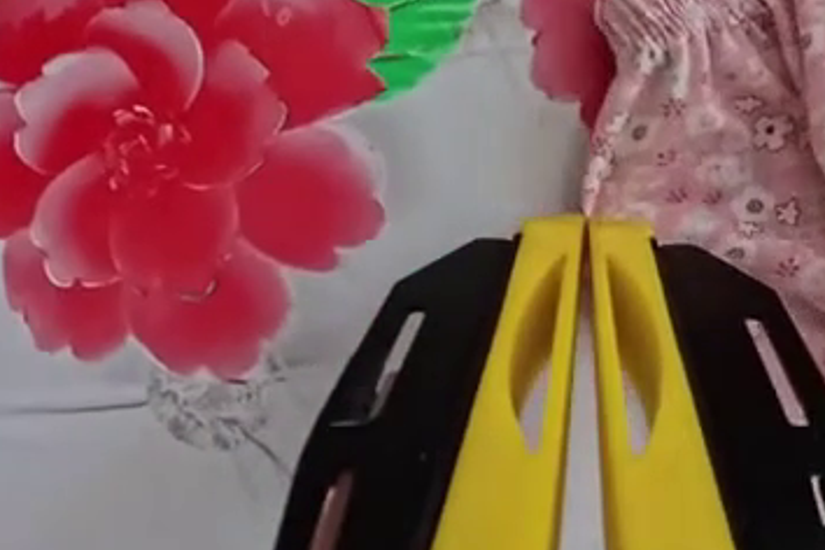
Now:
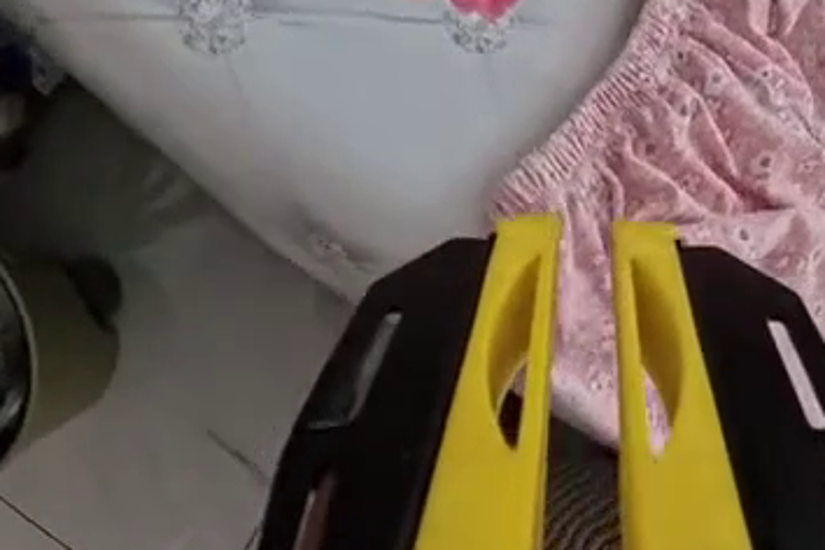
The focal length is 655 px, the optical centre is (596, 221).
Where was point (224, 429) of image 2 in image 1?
hidden
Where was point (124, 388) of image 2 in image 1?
hidden
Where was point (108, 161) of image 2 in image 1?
hidden
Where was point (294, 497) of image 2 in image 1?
on the gripper
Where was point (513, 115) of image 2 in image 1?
hidden
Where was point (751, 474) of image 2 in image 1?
on the gripper
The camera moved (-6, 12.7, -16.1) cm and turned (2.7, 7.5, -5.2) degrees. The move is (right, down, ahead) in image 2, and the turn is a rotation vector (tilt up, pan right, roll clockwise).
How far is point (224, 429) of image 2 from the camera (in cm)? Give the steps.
Match in image 1: hidden, so can't triangulate
Depth by eye ≈ 88.3 cm
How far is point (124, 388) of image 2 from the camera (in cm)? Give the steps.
Match in image 1: hidden, so can't triangulate
Depth by eye ≈ 82.2 cm
